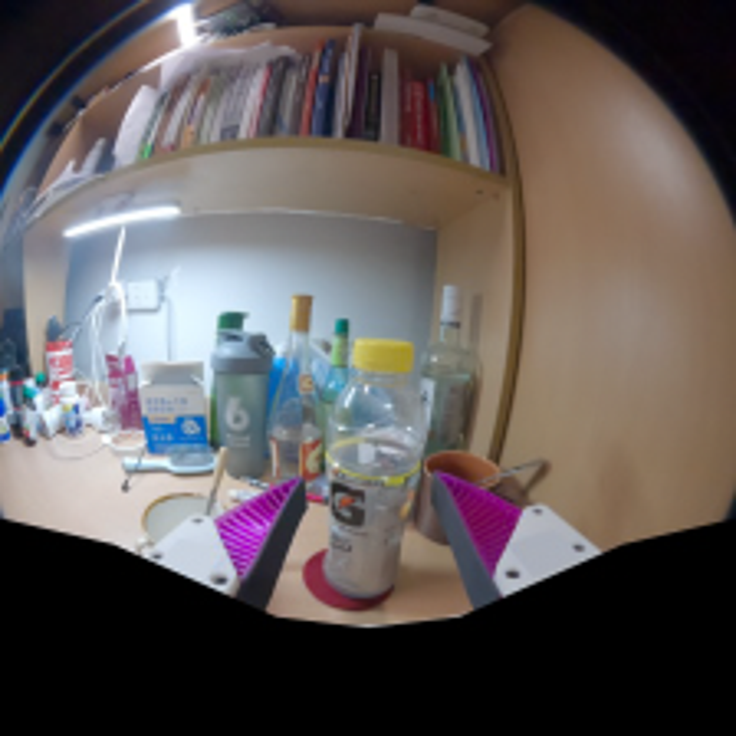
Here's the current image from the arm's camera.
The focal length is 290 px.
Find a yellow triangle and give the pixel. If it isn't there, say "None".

None

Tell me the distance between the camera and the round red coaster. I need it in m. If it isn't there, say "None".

0.205 m.

